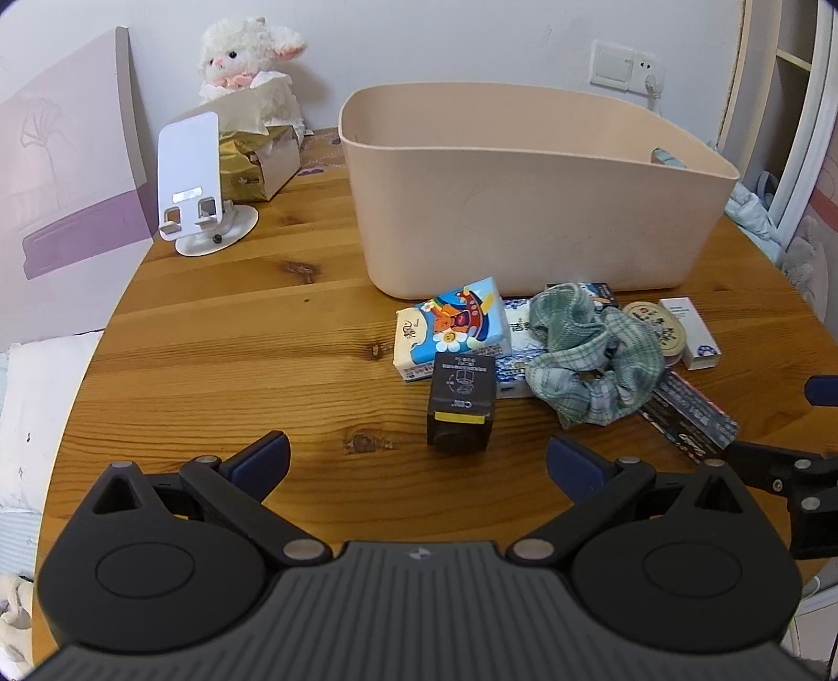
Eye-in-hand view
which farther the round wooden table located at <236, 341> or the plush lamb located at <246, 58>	plush lamb
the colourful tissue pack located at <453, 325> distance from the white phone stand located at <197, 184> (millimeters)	269
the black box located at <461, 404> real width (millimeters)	32
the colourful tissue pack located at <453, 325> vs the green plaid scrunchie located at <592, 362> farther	colourful tissue pack
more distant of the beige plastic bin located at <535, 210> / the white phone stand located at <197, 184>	white phone stand
